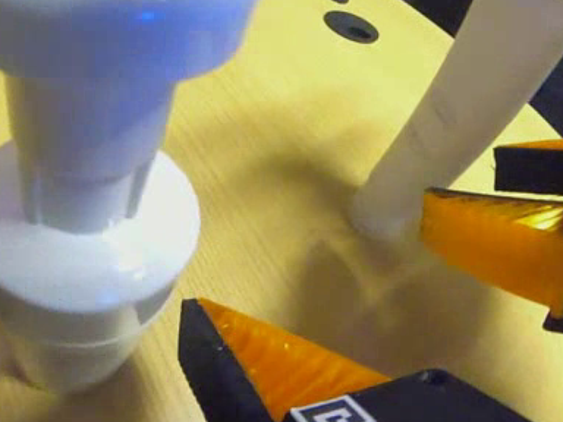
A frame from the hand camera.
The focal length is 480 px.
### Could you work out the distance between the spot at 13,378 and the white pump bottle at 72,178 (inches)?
Around 5.8 inches

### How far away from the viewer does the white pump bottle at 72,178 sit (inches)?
Around 2.4 inches

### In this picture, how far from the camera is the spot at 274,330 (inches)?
Around 5.5 inches

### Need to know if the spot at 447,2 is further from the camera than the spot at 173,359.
Yes

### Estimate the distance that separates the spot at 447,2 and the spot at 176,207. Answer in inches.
Around 29.9 inches

